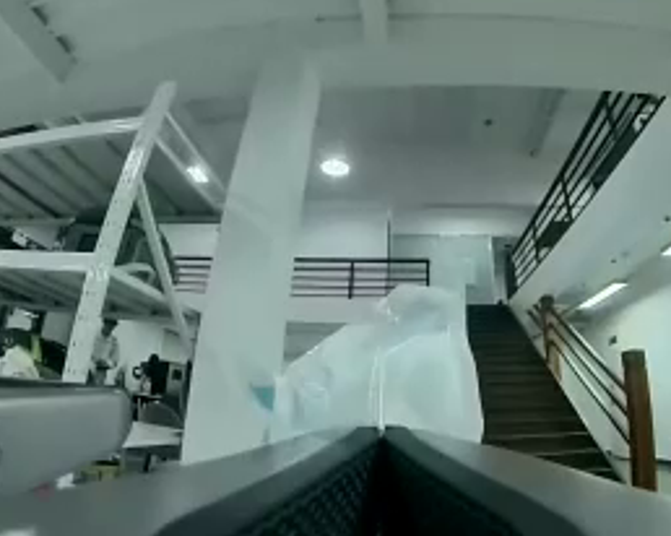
Along the camera's viewing axis, pixel 102,71 is 1.98 m out.
In the real scene, pixel 409,66 and pixel 32,282 are separated by 1.71 m, point to point.
Measured point to point, pixel 253,232 and pixel 245,53 are 1.03 m apart.
Depth-wise, of pixel 409,66 and pixel 253,232, the nearer is pixel 253,232.
The distance of pixel 300,102 from pixel 102,71 is about 1.34 m.
The picture puts pixel 32,282 at a depth of 1.16 m.
The range from the camera to pixel 300,102 is 1.57 m.
